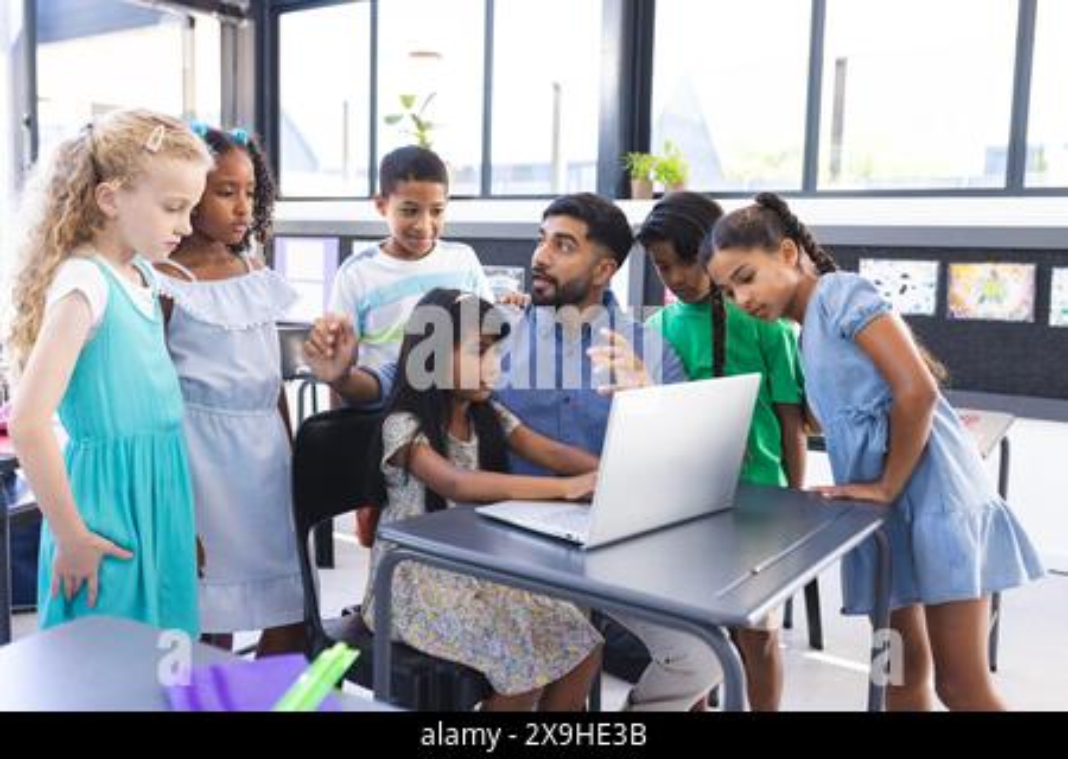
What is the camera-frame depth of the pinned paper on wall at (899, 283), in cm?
348.2
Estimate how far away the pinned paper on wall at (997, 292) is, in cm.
332.0
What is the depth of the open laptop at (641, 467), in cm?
123.3
